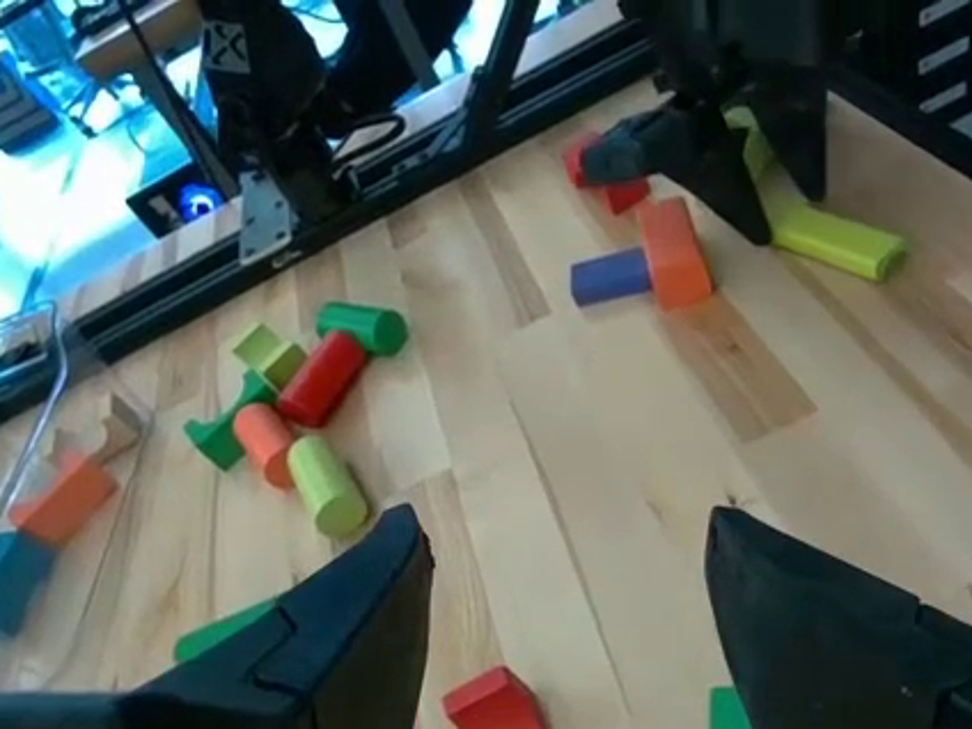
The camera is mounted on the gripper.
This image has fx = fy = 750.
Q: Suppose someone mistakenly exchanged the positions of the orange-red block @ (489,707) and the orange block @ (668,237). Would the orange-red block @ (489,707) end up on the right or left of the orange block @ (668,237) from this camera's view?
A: right
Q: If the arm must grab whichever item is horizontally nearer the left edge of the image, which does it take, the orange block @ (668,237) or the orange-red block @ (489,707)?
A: the orange-red block
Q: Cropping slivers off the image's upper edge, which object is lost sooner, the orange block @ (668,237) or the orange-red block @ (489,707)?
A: the orange block
